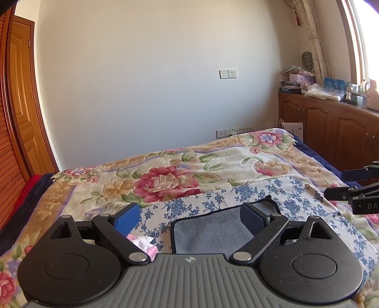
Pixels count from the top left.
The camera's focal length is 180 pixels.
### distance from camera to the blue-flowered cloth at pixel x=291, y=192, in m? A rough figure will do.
0.50 metres

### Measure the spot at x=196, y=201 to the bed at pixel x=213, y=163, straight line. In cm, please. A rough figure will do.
29 centimetres

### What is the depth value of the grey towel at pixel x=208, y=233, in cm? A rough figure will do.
40 centimetres

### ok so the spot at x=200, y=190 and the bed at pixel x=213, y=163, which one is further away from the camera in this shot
the bed at pixel x=213, y=163

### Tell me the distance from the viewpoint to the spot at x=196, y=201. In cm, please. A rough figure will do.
54 centimetres

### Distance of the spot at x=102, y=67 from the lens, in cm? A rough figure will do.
125 centimetres

